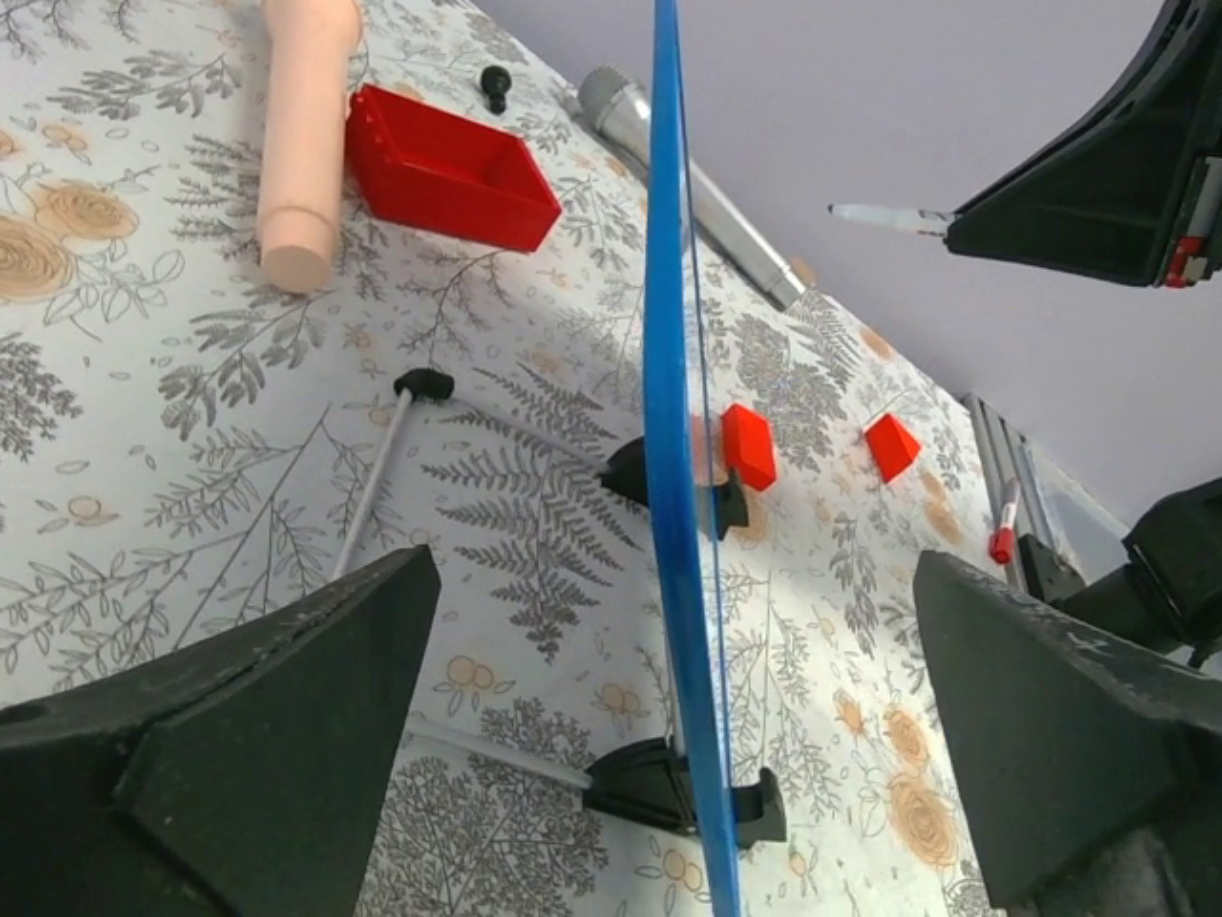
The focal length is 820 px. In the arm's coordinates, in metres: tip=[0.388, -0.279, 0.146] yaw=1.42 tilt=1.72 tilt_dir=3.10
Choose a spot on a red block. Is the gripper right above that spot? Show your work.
Red block: pixel (747, 438)
Where the gripper would land: (387, 853)
Offset right in the picture ≈ 0.129 m
Offset up in the picture ≈ 0.261 m
Picture right, in the arm's axes = (cos(yaw), sin(yaw)) = (cos(1.42), sin(1.42)) = (0.150, 0.989)
Picture up, in the arm's axes = (-sin(yaw), cos(yaw)) = (-0.989, 0.150)
Move = offset right · picture right + offset up · picture up = 0.129 · (0.150, 0.989) + 0.261 · (-0.989, 0.150) = (-0.239, 0.167) m
Target = tip + move = (0.388, -0.279) + (-0.239, 0.167) = (0.149, -0.112) m
Length of the move = √((-0.239)² + 0.167²) = 0.292 m
Lined up (within 0.02 m)? 0.292 ≥ 0.02, so no
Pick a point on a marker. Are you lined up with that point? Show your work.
Marker: pixel (894, 218)
Where the gripper would land: (387, 853)
Offset right in the picture ≈ 0.096 m
Offset up in the picture ≈ 0.236 m
Picture right, in the arm's axes = (cos(yaw), sin(yaw)) = (cos(1.42), sin(1.42)) = (0.150, 0.989)
Picture up, in the arm's axes = (-sin(yaw), cos(yaw)) = (-0.989, 0.150)
Move = offset right · picture right + offset up · picture up = 0.096 · (0.150, 0.989) + 0.236 · (-0.989, 0.150) = (-0.219, 0.130) m
Target = tip + move = (0.388, -0.279) + (-0.219, 0.130) = (0.169, -0.149) m
Length of the move = √((-0.219)² + 0.130²) = 0.255 m
Lined up (within 0.02 m)? 0.255 ≥ 0.02, so no
